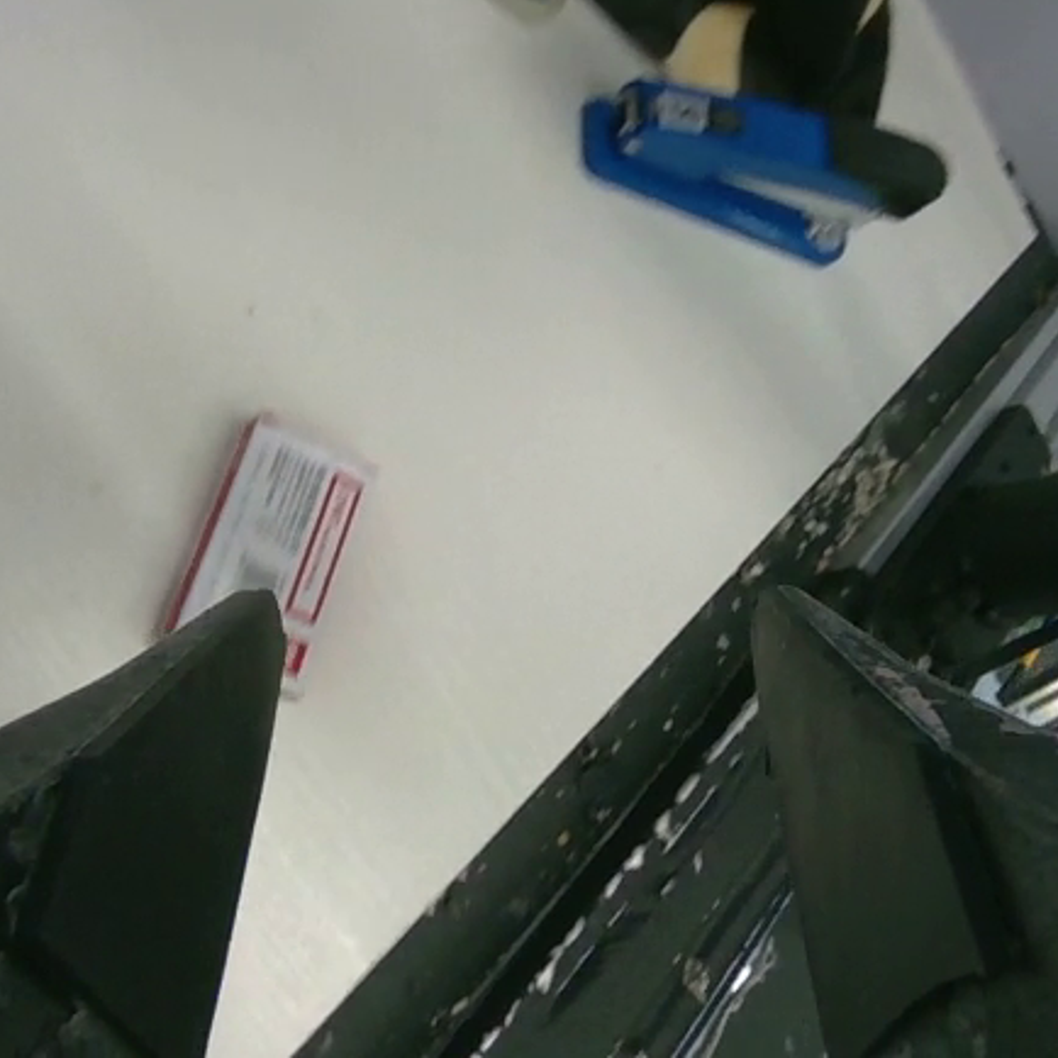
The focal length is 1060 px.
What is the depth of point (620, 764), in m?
0.364
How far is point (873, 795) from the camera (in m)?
0.099
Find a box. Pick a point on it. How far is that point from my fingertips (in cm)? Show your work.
Where the fingertips would meet: at (514, 608), depth ≈ 14.9 cm
Box: at (286, 508), depth ≈ 29.2 cm
Forward = object depth - fingertip depth = 29.2 - 14.9 = 14.3 cm
Right of the fingertips ≈ -6.5 cm
Down from the fingertips ≈ -1.0 cm
Distance = √(forward² + right² + down²) = √(14.3² + (-6.5)² + (-1.0)²) = 15.7 cm
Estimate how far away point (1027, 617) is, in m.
0.461
